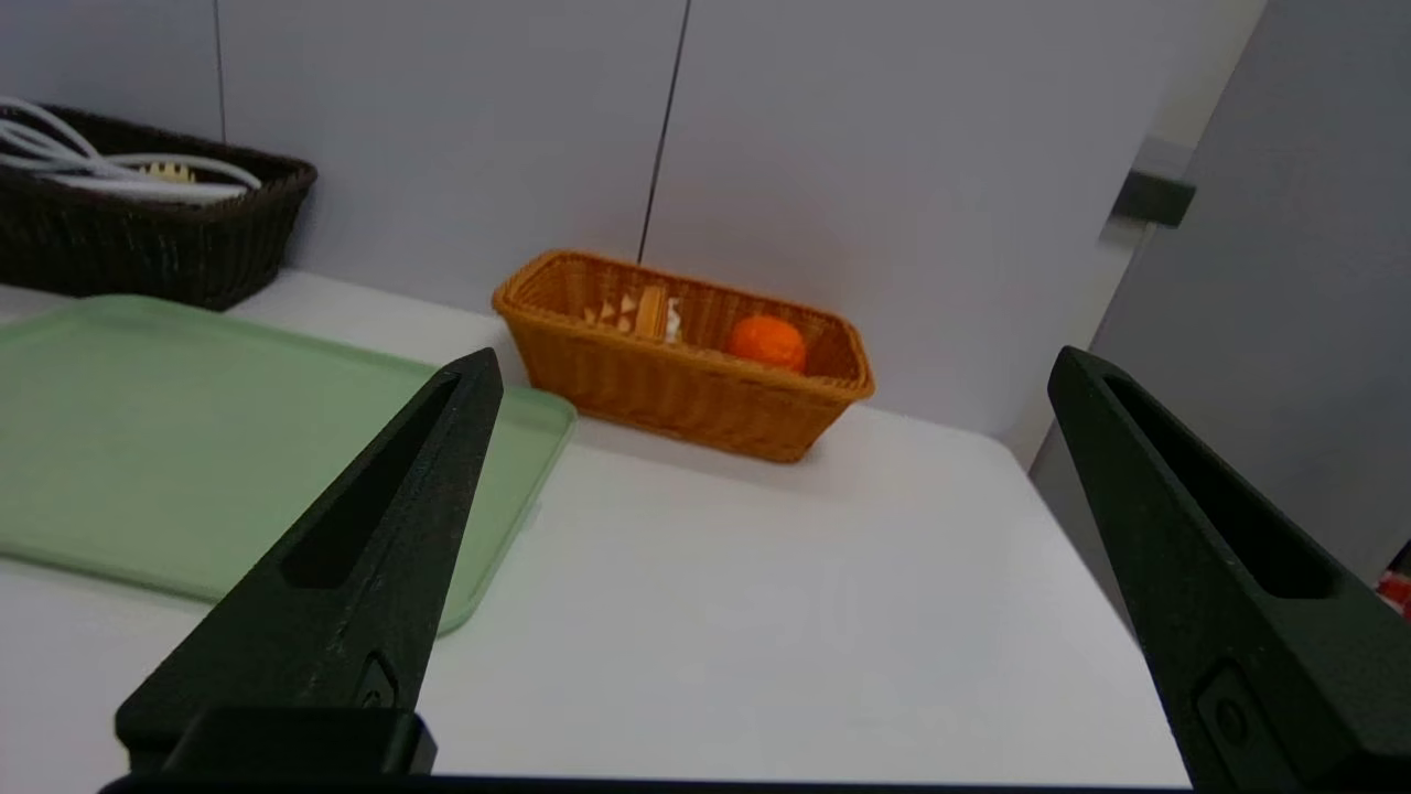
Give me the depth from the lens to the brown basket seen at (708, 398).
53.7 centimetres
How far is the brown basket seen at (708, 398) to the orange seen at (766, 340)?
9.1 centimetres
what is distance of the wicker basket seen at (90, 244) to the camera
51.5 centimetres
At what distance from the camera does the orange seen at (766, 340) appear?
59.6 centimetres
